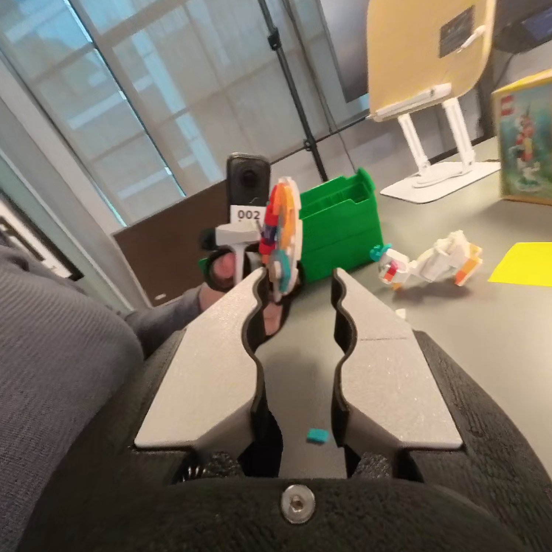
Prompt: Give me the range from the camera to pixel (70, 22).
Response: 266.1 cm

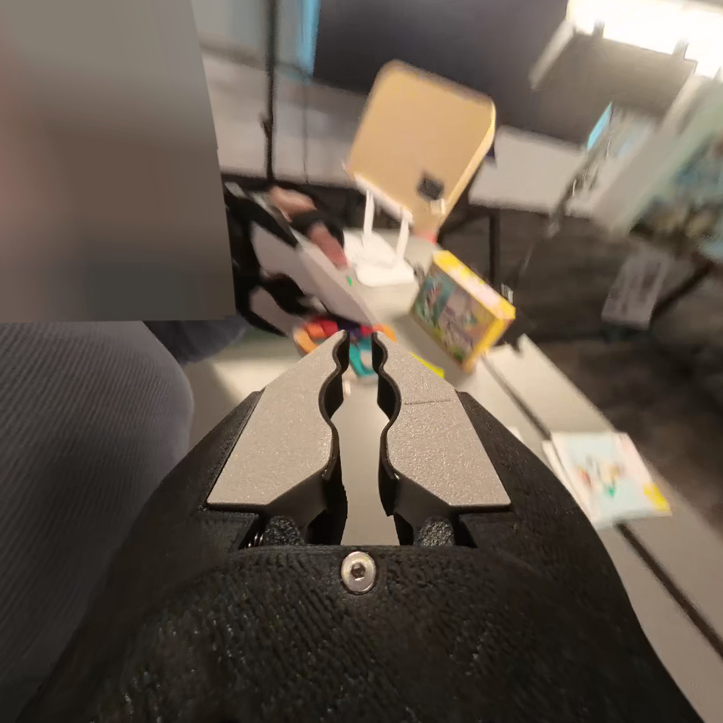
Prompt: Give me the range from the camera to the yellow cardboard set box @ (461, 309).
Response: 57.2 cm

